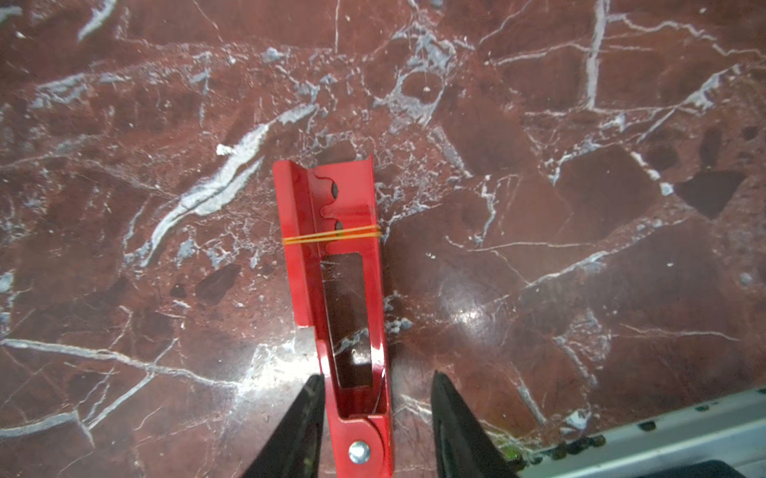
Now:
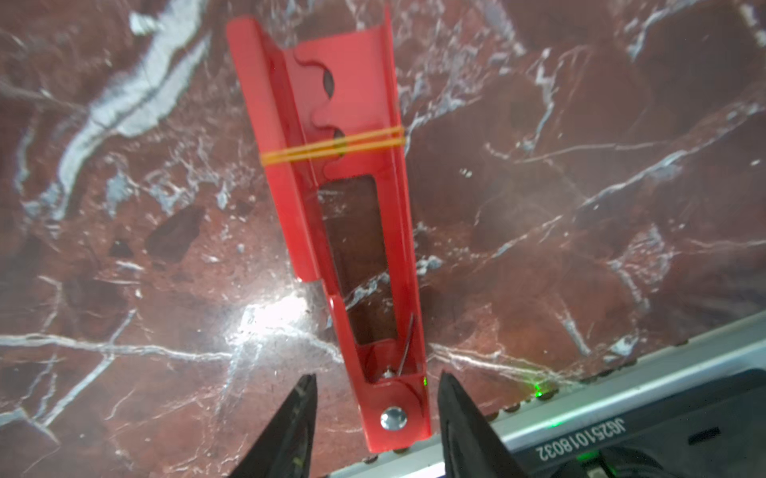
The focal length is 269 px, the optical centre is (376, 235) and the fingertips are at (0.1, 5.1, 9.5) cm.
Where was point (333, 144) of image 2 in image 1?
[331, 234]
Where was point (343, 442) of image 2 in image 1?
out of view
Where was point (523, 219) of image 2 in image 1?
[477, 295]
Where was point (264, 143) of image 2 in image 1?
[285, 230]
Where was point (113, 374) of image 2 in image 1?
[149, 390]
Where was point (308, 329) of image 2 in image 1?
[302, 369]
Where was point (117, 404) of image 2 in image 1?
[146, 417]
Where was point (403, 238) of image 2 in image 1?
[378, 301]
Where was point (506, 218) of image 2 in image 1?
[463, 293]
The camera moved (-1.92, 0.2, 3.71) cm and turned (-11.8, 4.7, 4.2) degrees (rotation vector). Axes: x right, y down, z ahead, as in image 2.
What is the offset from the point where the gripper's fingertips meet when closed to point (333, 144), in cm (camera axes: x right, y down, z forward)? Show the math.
In image 1: (331, 234)
Lens distortion: small, but non-square pixels can throw off triangulation
Estimated depth ≈ 8.1 cm
Right of the camera = (x - centre x) · depth / focal length = (333 - 376) · 8.1 / 269 = -1.3 cm
Down from the camera = (y - centre y) · depth / focal length = (144 - 235) · 8.1 / 269 = -2.7 cm
Offset = (right, down, depth) - fingertips = (-1.3, -2.7, 8.1) - (0.1, 5.1, 9.5) = (-1.4, -7.8, -1.4) cm
Would the fingertips close on that exact spot? no
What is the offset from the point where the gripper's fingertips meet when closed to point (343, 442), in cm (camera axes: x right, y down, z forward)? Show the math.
In image 1: out of view, so can't triangulate
Estimated depth ≈ 13.5 cm
Right of the camera ≈ -1.7 cm
Down from the camera ≈ 9.7 cm
Offset = (right, down, depth) - fingertips = (-1.7, 9.7, 13.5) - (0.1, 5.1, 9.5) = (-1.8, 4.6, 4.0) cm
Would the fingertips close on that exact spot? no
